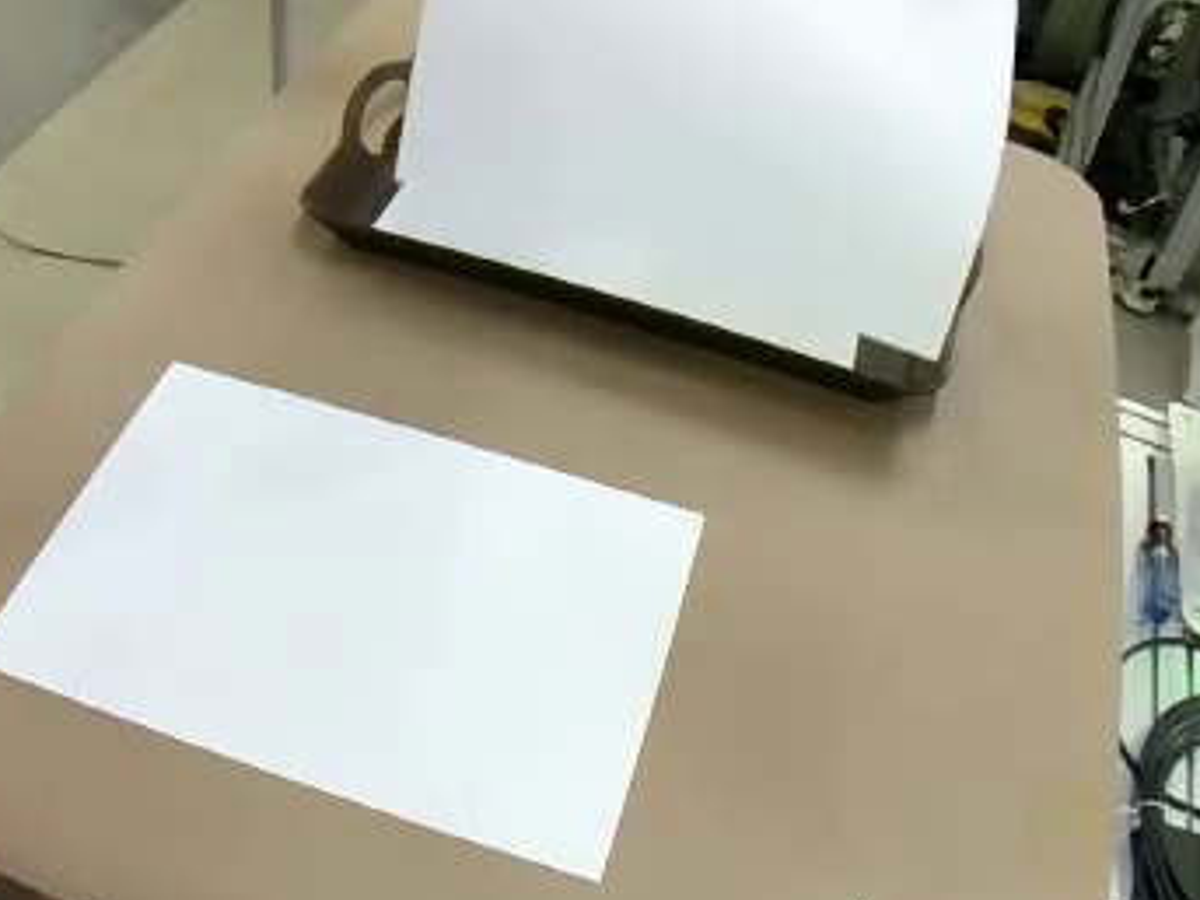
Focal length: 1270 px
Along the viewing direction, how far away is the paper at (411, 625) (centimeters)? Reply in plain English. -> The distance from the camera to the paper at (411, 625) is 57.6 cm.
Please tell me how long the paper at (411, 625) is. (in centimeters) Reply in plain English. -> At its longest, the paper at (411, 625) measures roughly 29.3 cm.
